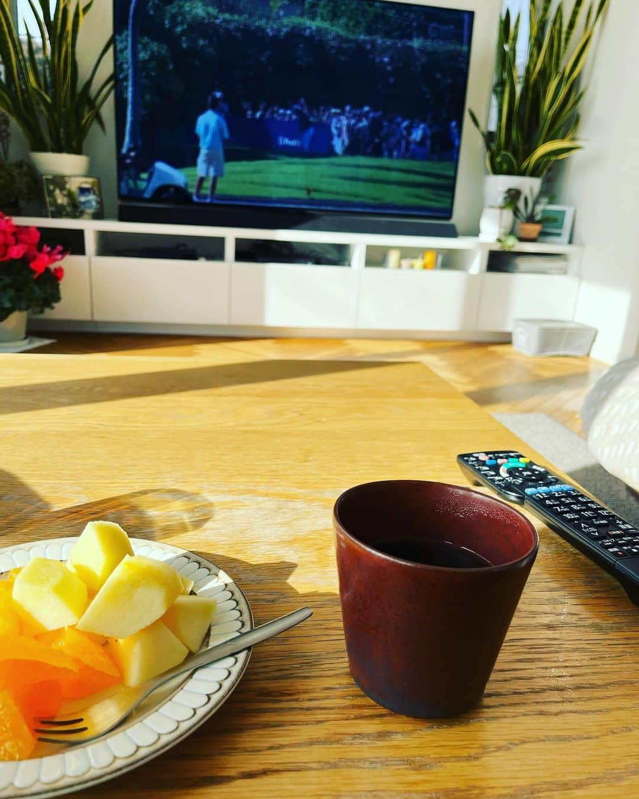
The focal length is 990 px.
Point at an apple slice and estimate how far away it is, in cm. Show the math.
Location: (132, 598)
Endpoints: (81, 631), (173, 568)
Span in pixels = sqrt((173 - 81)^2 + (631 - 568)^2) = 112 px
Real span: about 4.9 cm
Distance from the camera = focal length * real span / span in pixels = 990 * 4.9 / 112 = 43.3 cm
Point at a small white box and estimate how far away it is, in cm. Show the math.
Location: (552, 337)
Endpoints: (513, 335), (593, 340)
Span in pixels = sqrt((593 - 513)^2 + (340 - 335)^2) = 80 px
Real span: about 27.8 cm
Distance from the camera = focal length * real span / span in pixels = 990 * 27.8 / 80 = 344.0 cm
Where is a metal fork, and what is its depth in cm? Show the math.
Location: (138, 693)
Endpoints: (42, 741), (310, 609)
Span in pixels = sqrt((310 - 42)^2 + (741 - 609)^2) = 299 px
Real span: about 12.8 cm
Distance from the camera = focal length * real span / span in pixels = 990 * 12.8 / 299 = 42.4 cm
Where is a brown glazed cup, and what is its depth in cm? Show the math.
Location: (422, 602)
Endpoints: (421, 717), (432, 483)
Span in pixels = sqrt((432 - 421)^2 + (717 - 483)^2) = 234 px
Real span: about 10.1 cm
Distance from the camera = focal length * real span / span in pixels = 990 * 10.1 / 234 = 42.7 cm
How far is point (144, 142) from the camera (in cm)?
327.7
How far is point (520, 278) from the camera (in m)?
3.532
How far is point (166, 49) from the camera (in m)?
3.135
